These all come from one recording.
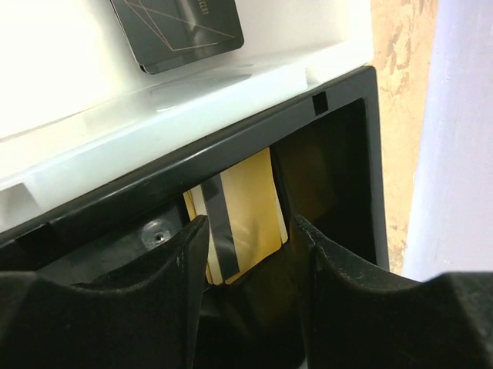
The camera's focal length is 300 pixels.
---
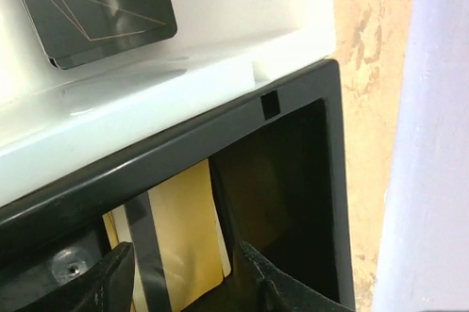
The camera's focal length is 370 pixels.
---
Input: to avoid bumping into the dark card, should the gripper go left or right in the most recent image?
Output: right
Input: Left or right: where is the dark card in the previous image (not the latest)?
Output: left
